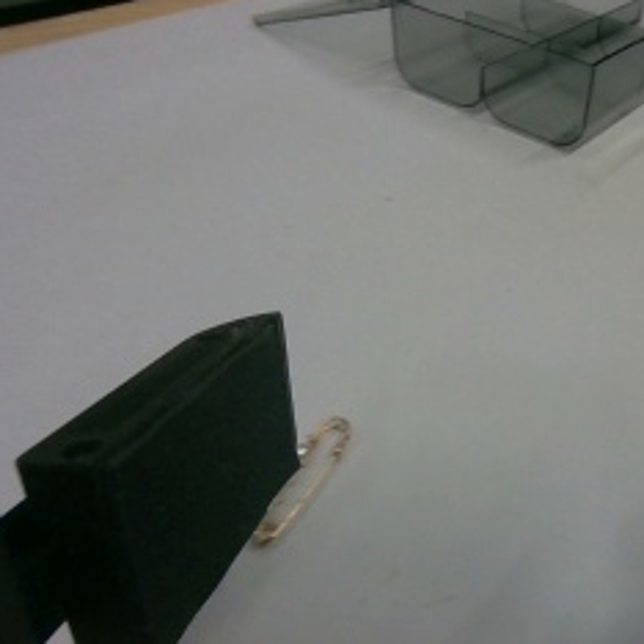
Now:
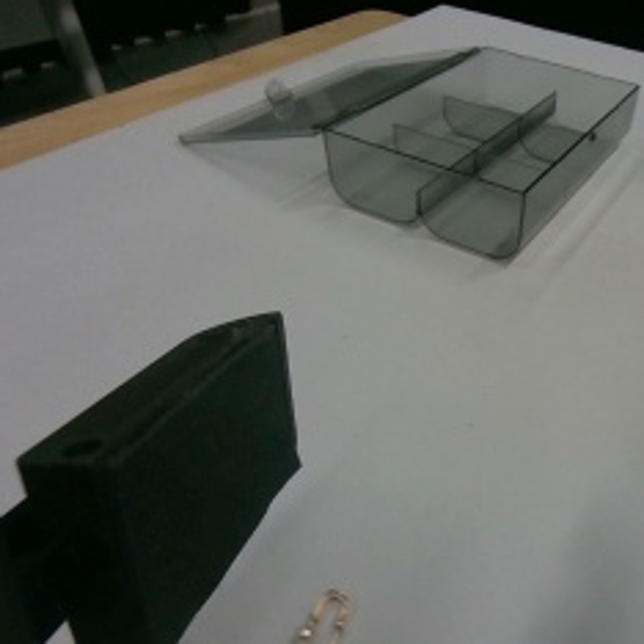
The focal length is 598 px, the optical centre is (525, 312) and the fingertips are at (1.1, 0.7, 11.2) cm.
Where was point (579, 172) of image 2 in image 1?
out of view
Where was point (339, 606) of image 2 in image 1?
[340, 434]
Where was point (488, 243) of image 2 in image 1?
[552, 131]
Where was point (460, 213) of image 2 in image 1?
[526, 102]
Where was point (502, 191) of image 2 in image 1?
[570, 62]
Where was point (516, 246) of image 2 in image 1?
[580, 132]
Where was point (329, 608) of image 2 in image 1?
[329, 435]
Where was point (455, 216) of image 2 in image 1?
[521, 104]
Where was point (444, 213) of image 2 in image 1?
[509, 101]
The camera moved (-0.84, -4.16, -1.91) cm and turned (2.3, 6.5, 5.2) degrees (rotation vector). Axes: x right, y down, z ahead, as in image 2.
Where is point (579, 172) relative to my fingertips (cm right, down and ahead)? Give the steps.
Same point in image 1: out of view, so can't triangulate
Estimated depth: about 36.3 cm
Right of the camera = (x - centre x) * depth / focal length = (579 - 525) * 36.3 / 598 = 3.3 cm
Down from the camera = (y - centre y) * depth / focal length = (172 - 312) * 36.3 / 598 = -8.5 cm
Offset = (right, down, depth) - fingertips = (3.3, -8.5, 36.3) - (1.1, 0.7, 11.2) = (2.2, -9.2, 25.1) cm
Is that point where the fingertips would close? no
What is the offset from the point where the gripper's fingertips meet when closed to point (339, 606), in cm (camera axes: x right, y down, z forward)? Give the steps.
Same point in image 1: (340, 434)
Lens distortion: small
With the camera's turn undone = (340, 434) rotated by (-2.3, -6.5, -5.2) degrees = (274, 485)
Shift in y = 485 - 606 = -121 px
Pixels from centre = 485 - 312 = 173 px
Depth = (focal length * move down - pixels from centre * move ahead) / shift = (598 * (-4.16) - 173 * (-1.91)) / (-121) = (-2487.68 - (-330.43)) / (-121) = -2157.25 / (-121) = 17.8 cm
Right of the camera = (x - centre x) * depth / focal length = (339 - 525) * 17.8 / 598 = -5.5 cm
Down from the camera = (y - centre y) * depth / focal length = (606 - 312) * 17.8 / 598 = 8.8 cm
Offset = (right, down, depth) - fingertips = (-5.5, 8.8, 17.8) - (1.1, 0.7, 11.2) = (-6.6, 8.1, 6.6) cm
Is that point where the fingertips would close? no
